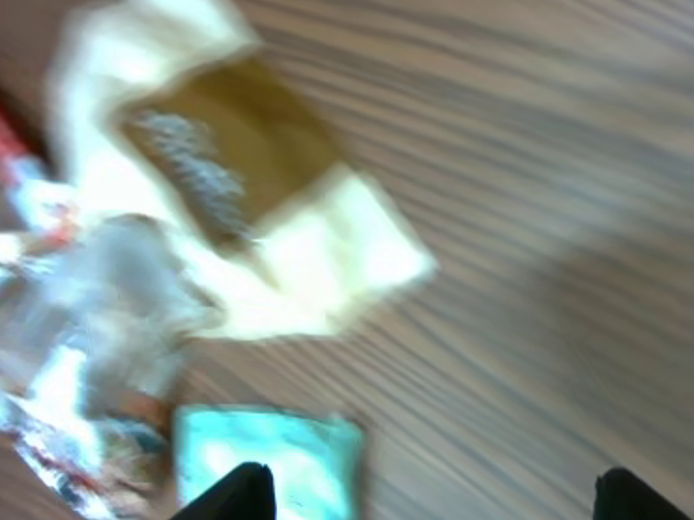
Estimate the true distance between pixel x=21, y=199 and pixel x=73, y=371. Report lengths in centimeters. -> Close to 9 cm.
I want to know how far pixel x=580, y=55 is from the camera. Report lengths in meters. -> Looks like 0.19 m.
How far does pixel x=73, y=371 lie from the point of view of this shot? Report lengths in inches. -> 11 in.
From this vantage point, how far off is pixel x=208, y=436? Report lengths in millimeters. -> Roughly 273 mm from the viewpoint.
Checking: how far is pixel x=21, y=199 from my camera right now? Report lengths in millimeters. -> Its depth is about 302 mm.
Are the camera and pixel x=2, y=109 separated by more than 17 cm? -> Yes
